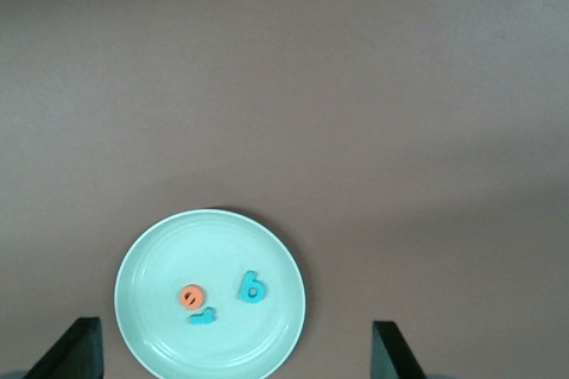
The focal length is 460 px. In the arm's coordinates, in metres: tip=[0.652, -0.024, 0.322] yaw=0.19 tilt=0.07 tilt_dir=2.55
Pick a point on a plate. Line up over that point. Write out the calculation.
Plate: at (219, 345)
Going straight down, the gripper lands at: (273, 198)
Error right in the picture ~ -0.062 m
Error up in the picture ~ -0.162 m
Picture right, in the arm's axes = (cos(yaw), sin(yaw)) = (cos(0.19), sin(0.19)) = (0.982, 0.189)
Picture up, in the arm's axes = (-sin(yaw), cos(yaw)) = (-0.189, 0.982)
Move = error right * picture right + error up * picture up = -0.062 * (0.982, 0.189) + (-0.162) * (-0.189, 0.982) = (-0.030, -0.171) m
New position = tip + move = (0.652, -0.024) + (-0.030, -0.171) = (0.622, -0.195) m
Length of the move = sqrt((-0.030)**2 + (-0.171)**2) = 0.174 m
Lined up before moving (within 0.02 m)? 0.174 >= 0.02, so no
